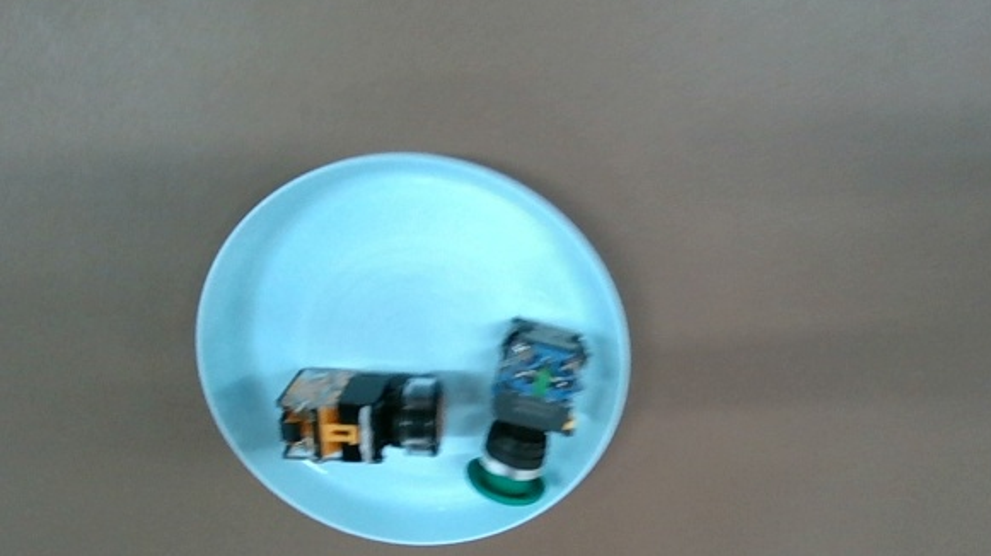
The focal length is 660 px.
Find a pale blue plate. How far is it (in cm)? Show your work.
Position in the image: (340, 260)
Edges: (197, 349), (630, 349)
Span in the image = 630 - 197 = 433 px
Real span ≈ 18.6 cm
Depth = focal length · real span / span in the image = 660 · 18.6 / 433 = 28.4 cm
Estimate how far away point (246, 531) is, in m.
0.34
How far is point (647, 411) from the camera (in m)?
0.32
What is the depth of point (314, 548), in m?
0.34
